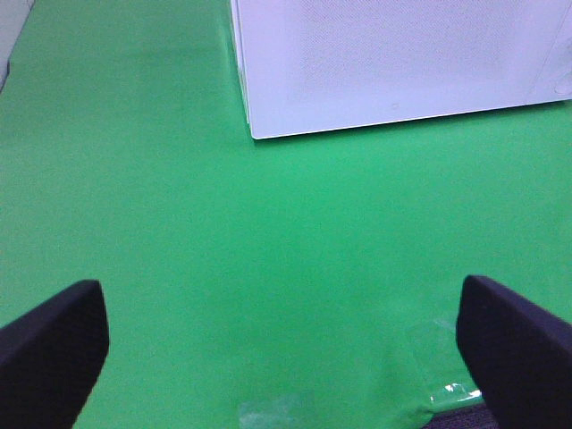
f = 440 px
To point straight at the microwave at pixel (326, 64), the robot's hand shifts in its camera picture up.
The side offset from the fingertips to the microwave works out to 2.0 inches to the right.
